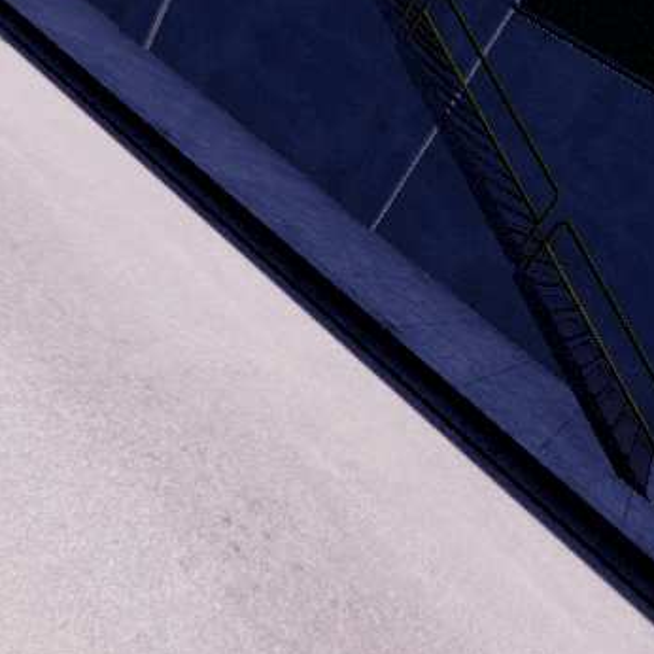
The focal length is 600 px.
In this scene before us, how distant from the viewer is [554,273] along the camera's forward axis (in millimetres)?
10960

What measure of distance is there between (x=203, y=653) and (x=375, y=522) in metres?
1.94

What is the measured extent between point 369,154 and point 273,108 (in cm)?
292

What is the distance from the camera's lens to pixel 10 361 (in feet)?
13.7

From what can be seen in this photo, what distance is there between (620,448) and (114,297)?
675 centimetres

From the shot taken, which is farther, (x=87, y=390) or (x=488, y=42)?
(x=488, y=42)

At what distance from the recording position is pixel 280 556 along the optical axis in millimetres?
3913

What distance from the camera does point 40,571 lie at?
304cm

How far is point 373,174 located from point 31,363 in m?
9.52

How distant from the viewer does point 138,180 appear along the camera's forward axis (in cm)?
844

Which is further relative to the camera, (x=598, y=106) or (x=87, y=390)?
(x=598, y=106)

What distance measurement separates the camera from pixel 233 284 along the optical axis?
284 inches

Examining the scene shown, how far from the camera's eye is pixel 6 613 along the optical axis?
2.80 meters

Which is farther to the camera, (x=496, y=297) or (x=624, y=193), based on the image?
(x=496, y=297)

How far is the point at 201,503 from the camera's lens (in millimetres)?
3961

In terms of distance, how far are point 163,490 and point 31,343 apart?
1.48 meters

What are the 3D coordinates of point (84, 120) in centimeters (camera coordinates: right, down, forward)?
(-347, -299, 935)

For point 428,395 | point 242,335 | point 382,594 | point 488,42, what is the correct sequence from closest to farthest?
point 382,594 → point 242,335 → point 428,395 → point 488,42

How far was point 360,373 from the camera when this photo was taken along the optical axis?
701cm

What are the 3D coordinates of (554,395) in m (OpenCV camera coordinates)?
(3.87, 1.17, 9.82)

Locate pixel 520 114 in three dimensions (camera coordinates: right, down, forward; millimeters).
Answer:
(3691, -4001, 11203)

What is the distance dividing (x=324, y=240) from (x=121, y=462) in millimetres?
6593

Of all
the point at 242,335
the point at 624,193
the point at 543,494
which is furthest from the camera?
the point at 624,193
